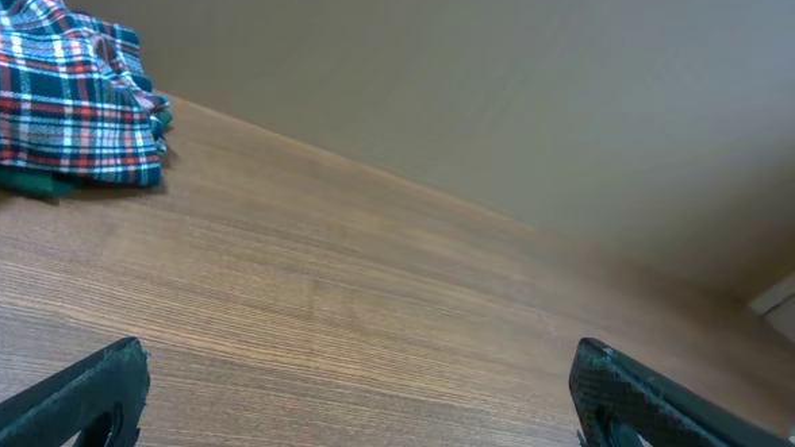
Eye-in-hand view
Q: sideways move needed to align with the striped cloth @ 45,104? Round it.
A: 23 centimetres to the left
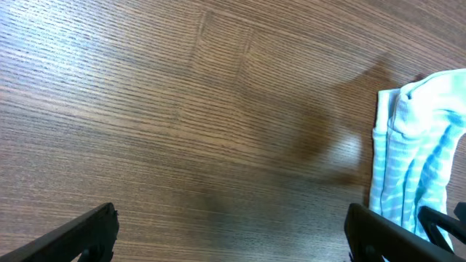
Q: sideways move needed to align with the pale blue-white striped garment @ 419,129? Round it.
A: 16 centimetres to the right
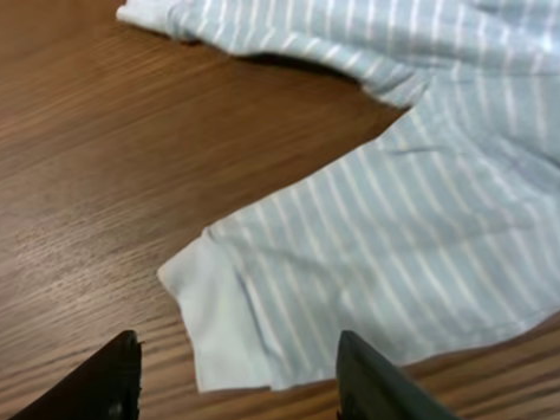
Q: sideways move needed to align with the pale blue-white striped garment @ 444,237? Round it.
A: 10 centimetres to the right
